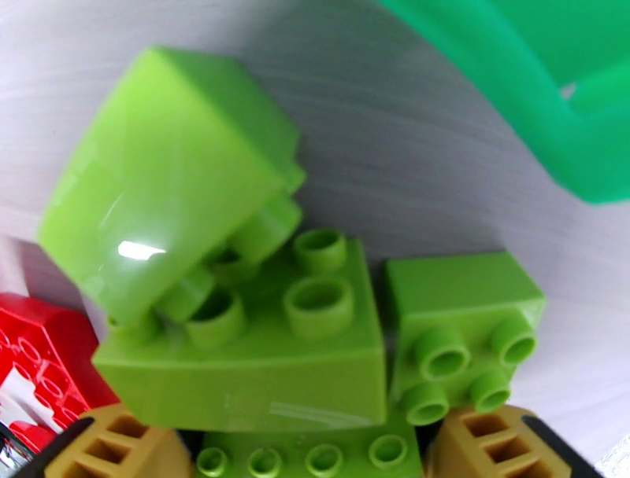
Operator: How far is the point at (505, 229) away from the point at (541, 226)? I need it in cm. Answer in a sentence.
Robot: From the point at (505, 229) to the point at (541, 226) it is 1.1 centimeters.
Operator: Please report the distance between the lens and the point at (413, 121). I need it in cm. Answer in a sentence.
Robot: The z-distance from the camera to the point at (413, 121) is 5.5 centimeters.
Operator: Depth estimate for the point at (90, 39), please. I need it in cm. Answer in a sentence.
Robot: The distance from the camera to the point at (90, 39) is 4.6 centimeters.
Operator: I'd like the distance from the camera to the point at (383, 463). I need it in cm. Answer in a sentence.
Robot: From the viewpoint of this photo, the point at (383, 463) is 5.2 centimeters away.
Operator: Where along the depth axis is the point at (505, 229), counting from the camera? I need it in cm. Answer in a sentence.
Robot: In this image, the depth of the point at (505, 229) is roughly 6.4 centimeters.
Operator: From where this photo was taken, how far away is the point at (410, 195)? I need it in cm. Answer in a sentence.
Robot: The point at (410, 195) lies at roughly 6.2 centimeters from the camera.
